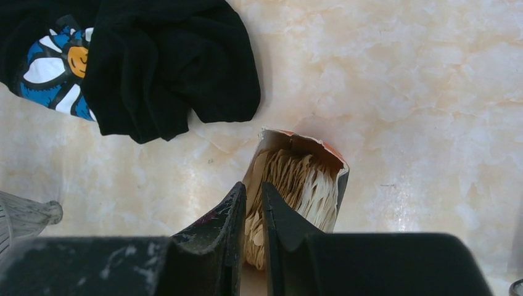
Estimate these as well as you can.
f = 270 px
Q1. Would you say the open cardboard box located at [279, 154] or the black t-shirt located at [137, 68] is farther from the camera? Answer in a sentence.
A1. The black t-shirt is farther.

